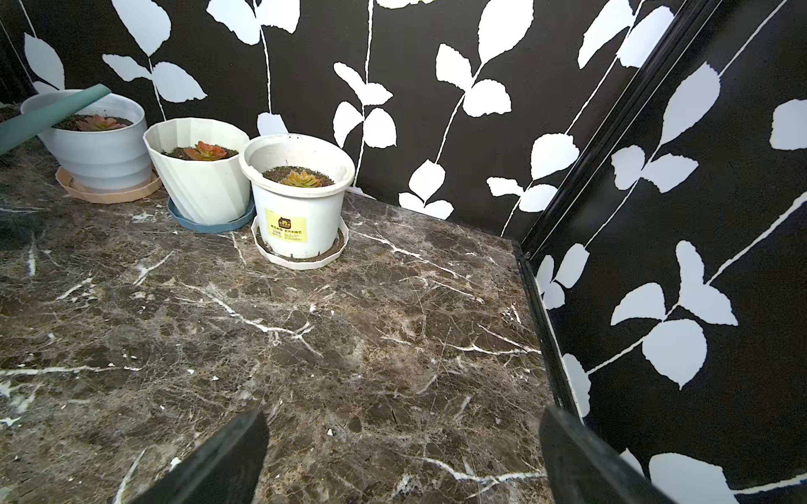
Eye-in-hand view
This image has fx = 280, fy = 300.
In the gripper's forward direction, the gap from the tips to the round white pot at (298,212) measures 33.8 cm.
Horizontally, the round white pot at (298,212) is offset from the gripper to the left.
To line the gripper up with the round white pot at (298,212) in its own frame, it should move 15.3 cm to the left and 4.1 cm down.
